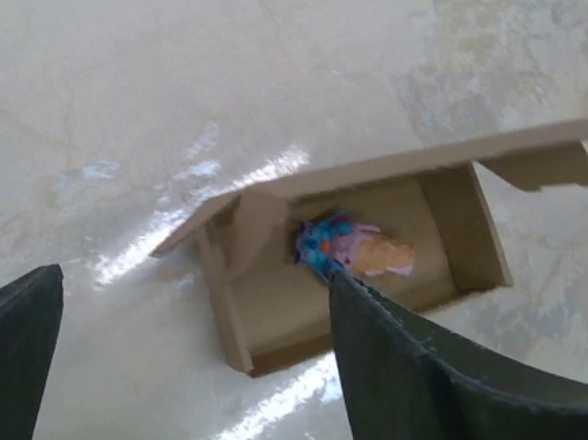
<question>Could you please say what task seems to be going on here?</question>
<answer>Possibly packing or unpacking something</answer>
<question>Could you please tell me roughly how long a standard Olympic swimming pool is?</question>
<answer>A standard Olympic swimming pool is 50 metres long.</answer>
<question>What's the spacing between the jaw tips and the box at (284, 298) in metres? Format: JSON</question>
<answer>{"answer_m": 0.214}</answer>
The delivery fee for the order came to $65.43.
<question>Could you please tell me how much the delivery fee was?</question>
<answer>It was $65.43.</answer>
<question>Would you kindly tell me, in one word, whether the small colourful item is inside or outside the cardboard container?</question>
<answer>Inside</answer>
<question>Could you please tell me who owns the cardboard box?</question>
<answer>Sorry, the photo can't tell.</answer>
